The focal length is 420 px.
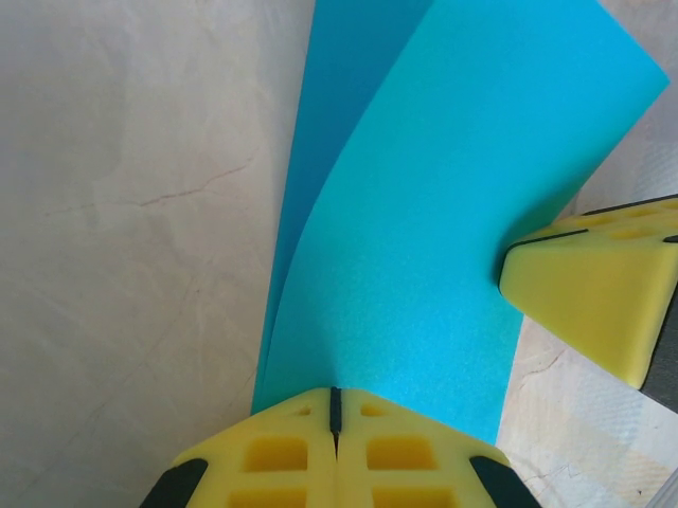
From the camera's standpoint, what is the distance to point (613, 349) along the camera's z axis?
0.312 ft

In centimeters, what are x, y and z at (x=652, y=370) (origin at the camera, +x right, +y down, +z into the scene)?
(7.2, 2.6, 9.3)

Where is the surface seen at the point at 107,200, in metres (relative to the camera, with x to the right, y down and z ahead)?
(-0.031, -0.008, 0.057)

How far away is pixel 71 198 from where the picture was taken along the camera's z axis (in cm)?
5.4

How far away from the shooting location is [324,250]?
8.1cm

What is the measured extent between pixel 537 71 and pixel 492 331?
0.074m

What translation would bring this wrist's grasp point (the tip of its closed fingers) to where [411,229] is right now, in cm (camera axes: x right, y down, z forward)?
(1.7, -4.1, 0.1)

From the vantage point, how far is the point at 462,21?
85mm

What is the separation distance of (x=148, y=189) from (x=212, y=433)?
4.7 cm

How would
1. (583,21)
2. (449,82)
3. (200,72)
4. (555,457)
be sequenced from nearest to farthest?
1. (200,72)
2. (449,82)
3. (583,21)
4. (555,457)

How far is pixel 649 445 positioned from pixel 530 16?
37.1 centimetres

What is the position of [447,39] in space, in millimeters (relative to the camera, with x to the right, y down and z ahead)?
(23, -44, 84)

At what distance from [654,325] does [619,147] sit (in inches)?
3.33

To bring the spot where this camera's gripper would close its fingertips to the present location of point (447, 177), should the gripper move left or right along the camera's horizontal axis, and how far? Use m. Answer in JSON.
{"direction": "right", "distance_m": 0.026}

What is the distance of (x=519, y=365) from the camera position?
14.7cm

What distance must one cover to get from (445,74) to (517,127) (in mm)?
31

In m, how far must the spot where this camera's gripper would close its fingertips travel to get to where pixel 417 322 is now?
0.030

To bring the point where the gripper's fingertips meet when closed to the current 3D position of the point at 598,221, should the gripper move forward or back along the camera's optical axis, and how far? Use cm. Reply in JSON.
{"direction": "forward", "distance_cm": 3.1}

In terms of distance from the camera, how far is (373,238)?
8.8 cm

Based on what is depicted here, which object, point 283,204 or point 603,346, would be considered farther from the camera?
point 603,346

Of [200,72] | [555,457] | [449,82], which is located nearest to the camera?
[200,72]

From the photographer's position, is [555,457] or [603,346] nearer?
[603,346]

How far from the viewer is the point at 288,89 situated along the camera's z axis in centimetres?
6.8

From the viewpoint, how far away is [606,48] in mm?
120

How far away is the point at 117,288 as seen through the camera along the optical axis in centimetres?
6.1

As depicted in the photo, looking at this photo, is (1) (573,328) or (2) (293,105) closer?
(2) (293,105)

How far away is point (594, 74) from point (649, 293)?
0.069 m
